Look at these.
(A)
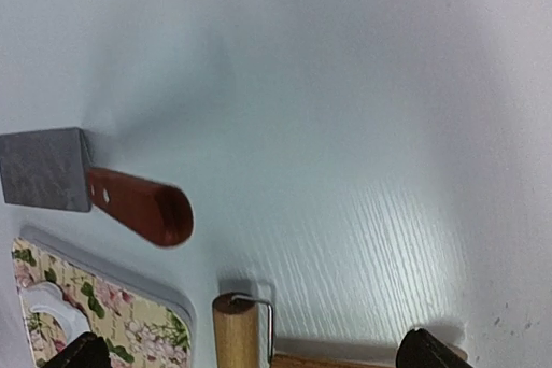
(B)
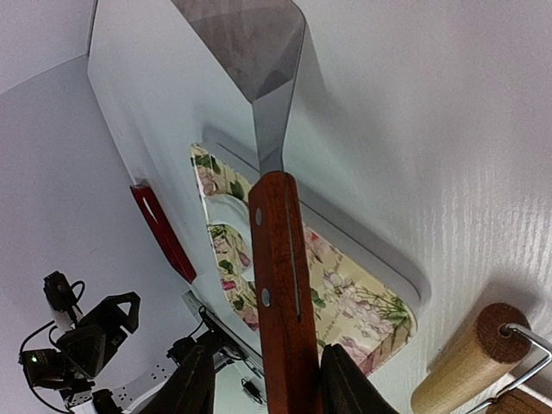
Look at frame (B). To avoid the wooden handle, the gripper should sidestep left.
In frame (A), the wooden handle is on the left.
